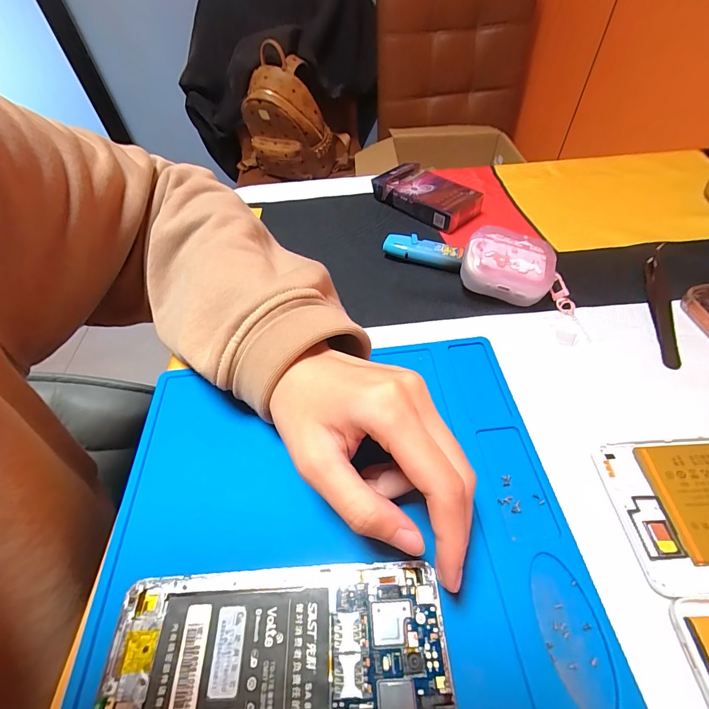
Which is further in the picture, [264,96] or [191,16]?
[191,16]

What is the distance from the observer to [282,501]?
195 mm

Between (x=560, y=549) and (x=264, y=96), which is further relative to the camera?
(x=264, y=96)

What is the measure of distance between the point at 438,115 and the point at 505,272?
102.4 centimetres

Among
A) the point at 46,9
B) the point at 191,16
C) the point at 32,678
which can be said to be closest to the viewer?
the point at 32,678

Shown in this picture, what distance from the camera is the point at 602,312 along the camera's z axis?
0.869ft

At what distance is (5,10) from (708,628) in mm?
2076

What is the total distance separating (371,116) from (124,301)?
42.97 inches

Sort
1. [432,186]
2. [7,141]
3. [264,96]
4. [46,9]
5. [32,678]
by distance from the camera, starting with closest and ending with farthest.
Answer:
[7,141] → [32,678] → [432,186] → [264,96] → [46,9]

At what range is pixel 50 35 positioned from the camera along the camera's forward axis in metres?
1.224

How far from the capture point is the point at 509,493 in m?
0.188

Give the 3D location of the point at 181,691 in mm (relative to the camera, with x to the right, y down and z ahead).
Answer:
(-70, 135, 144)

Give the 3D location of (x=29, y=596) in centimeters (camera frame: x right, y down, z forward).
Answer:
(-20.1, 15.0, 22.2)

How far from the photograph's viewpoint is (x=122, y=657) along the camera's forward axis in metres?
0.152

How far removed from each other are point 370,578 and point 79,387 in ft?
1.465

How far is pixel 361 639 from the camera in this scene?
0.485 feet

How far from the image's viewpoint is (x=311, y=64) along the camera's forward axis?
0.970m

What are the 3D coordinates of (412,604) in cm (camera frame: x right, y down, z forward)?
(2.5, 10.8, 15.5)

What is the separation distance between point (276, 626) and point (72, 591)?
0.575ft

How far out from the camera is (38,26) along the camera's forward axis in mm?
1210

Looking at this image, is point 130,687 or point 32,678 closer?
point 130,687

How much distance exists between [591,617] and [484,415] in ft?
0.333

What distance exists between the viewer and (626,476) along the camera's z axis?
0.189m
